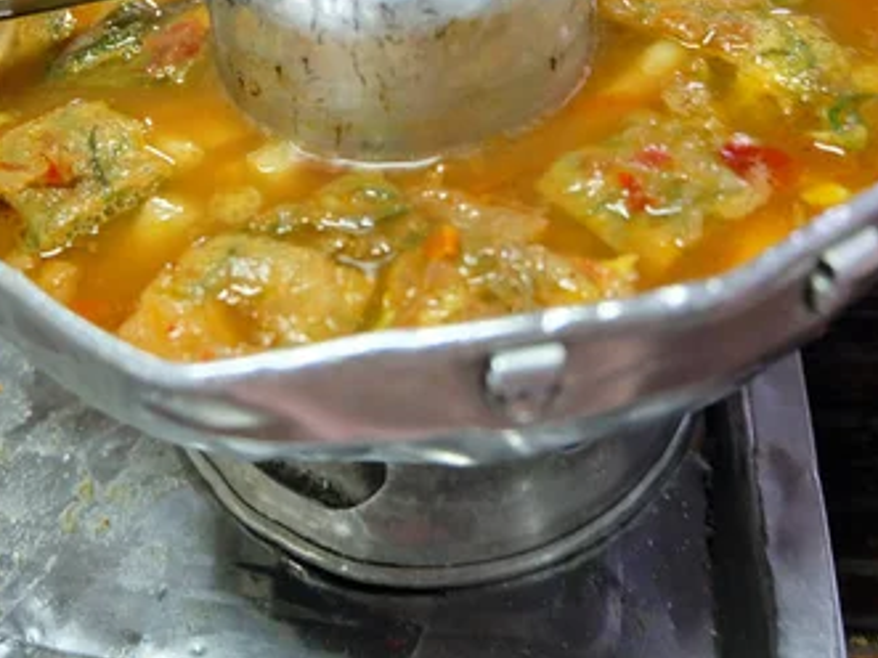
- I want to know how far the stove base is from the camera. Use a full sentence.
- Measured from the camera, the stove base is 43.5 centimetres away.
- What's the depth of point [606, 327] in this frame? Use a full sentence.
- Point [606, 327] sits 33.5 centimetres from the camera.
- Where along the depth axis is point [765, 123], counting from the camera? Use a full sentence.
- In camera coordinates, point [765, 123] has a depth of 41.9 centimetres.
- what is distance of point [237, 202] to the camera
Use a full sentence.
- Point [237, 202] is at a depth of 42.3 centimetres.
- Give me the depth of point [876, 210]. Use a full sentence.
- The camera sees point [876, 210] at a depth of 34.1 centimetres.
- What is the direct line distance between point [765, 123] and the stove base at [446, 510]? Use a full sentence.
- Taking depth into account, point [765, 123] and the stove base at [446, 510] are 13.2 centimetres apart.
